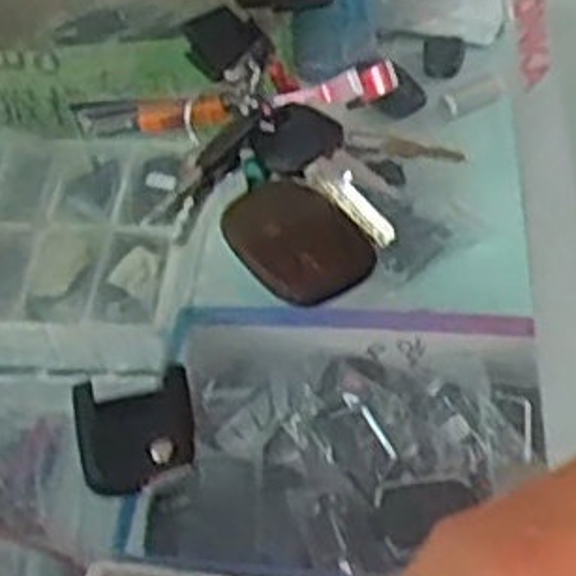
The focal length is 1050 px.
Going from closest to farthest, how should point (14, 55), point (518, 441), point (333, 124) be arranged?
1. point (333, 124)
2. point (518, 441)
3. point (14, 55)

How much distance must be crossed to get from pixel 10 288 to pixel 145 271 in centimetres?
8.5

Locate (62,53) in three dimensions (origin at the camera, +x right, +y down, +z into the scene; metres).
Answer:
(-0.156, -0.164, 0.749)

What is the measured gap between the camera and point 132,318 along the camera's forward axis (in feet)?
2.170

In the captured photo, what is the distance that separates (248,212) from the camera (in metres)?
0.367

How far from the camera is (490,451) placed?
1.985 feet

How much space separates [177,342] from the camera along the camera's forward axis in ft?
2.115

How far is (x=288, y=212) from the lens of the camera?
0.367 meters

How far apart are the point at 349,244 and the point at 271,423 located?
0.964ft

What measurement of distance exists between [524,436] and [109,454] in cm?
35.0

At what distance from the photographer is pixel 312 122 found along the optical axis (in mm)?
387

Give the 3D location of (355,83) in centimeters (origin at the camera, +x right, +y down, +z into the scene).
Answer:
(2.6, -7.8, 40.2)

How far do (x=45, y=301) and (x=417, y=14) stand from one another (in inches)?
16.71

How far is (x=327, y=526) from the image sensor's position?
58.9 centimetres

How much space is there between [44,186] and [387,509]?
0.323 meters

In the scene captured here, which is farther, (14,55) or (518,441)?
(14,55)

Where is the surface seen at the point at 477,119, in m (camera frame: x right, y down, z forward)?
(0.155, -0.138, 0.844)

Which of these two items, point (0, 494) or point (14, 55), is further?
point (14, 55)

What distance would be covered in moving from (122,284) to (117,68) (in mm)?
170

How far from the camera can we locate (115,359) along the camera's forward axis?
0.672 meters

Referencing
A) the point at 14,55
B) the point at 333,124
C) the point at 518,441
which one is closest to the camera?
the point at 333,124

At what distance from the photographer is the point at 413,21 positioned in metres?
0.893
